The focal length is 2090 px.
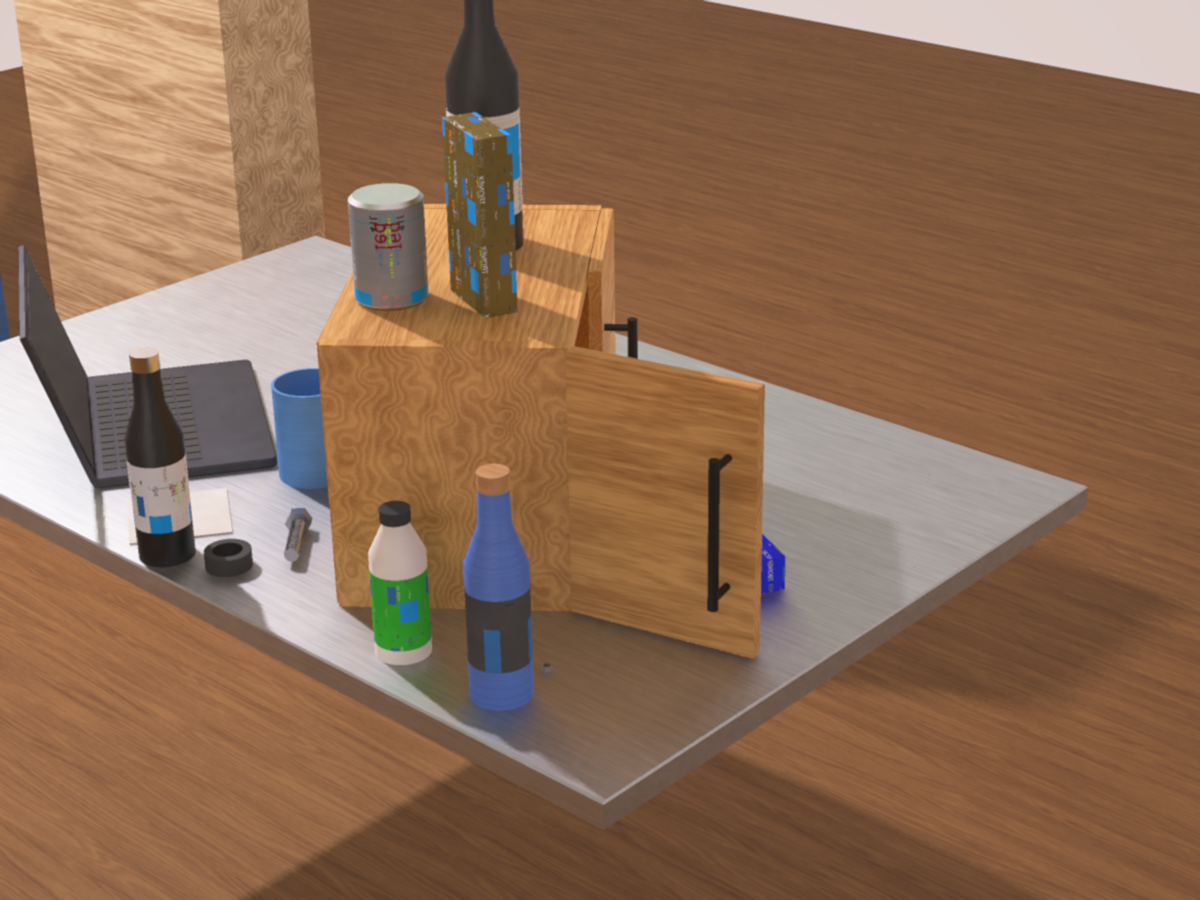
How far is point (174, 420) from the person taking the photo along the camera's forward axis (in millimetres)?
2147

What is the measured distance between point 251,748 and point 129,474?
1.116m

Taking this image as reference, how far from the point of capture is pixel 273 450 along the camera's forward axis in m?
2.416

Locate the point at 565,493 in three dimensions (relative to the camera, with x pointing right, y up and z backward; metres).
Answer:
(-0.034, -0.042, -2.035)

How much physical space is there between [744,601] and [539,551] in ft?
0.720

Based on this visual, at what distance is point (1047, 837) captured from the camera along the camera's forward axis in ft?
9.682

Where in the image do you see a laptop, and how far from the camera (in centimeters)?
[104,402], 254.5 centimeters

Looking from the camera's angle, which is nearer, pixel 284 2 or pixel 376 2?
pixel 284 2

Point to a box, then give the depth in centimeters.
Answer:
(480, 213), 199.6 centimeters

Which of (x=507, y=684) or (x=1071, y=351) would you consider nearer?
(x=507, y=684)

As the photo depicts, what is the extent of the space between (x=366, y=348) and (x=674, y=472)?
31.5cm

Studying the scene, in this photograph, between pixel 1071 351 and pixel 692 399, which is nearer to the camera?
pixel 692 399

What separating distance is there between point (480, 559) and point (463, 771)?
4.311 ft

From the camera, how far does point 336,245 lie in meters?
3.084

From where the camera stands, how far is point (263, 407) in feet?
8.304

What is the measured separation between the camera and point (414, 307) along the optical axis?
2.072m

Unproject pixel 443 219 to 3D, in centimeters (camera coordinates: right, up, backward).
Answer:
(-17.3, 25.5, -231.3)

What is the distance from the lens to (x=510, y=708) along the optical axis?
1927mm

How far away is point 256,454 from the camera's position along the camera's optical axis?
7.895 ft
